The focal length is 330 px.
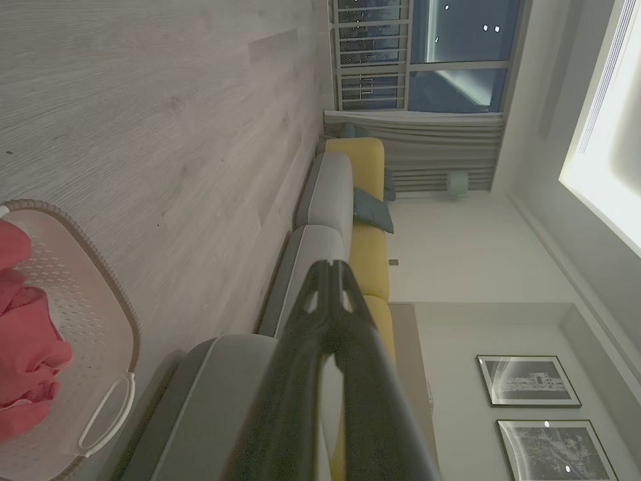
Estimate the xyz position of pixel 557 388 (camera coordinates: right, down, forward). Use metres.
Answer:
(1.909, 1.198, 2.509)

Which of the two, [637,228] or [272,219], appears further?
[637,228]

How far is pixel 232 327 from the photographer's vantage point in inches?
49.75

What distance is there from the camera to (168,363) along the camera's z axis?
0.861 meters

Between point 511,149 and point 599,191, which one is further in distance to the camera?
point 511,149

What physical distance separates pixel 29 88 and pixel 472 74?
4.572 metres

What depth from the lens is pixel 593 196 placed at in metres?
3.019

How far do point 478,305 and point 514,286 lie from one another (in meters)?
0.445

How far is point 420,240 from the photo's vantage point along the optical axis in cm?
356.0

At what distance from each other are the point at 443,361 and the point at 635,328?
5.237 feet

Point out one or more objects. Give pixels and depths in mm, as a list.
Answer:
- basket (107, 294): 480 mm

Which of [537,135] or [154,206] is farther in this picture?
[537,135]

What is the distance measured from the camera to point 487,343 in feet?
9.373

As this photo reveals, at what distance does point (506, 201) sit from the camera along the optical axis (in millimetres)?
4195

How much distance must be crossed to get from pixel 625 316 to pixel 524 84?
272.1 cm

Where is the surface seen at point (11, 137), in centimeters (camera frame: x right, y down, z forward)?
(-44.8, -15.0, 47.3)

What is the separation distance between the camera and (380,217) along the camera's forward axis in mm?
3150

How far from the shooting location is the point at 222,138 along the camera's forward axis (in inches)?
46.62
